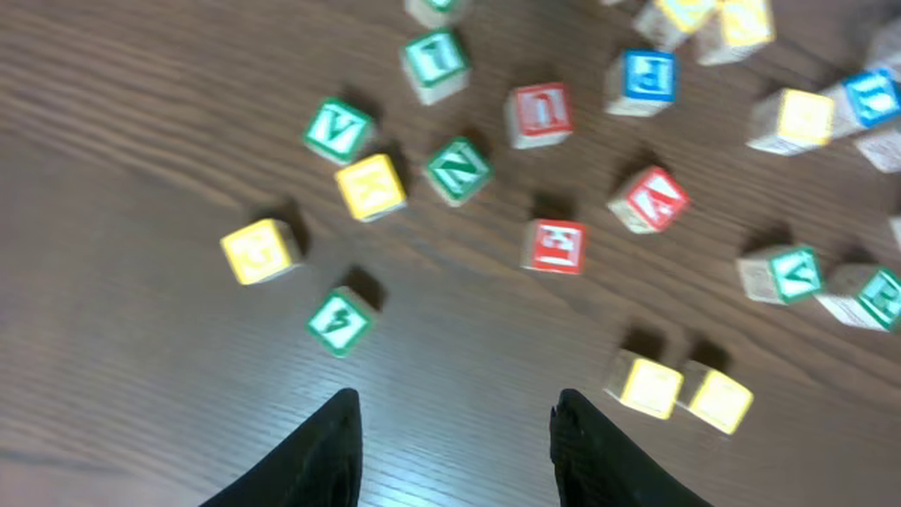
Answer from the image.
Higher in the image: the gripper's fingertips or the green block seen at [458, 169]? The green block seen at [458, 169].
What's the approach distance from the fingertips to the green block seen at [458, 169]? Approximately 19 cm.
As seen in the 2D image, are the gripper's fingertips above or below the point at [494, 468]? Above.
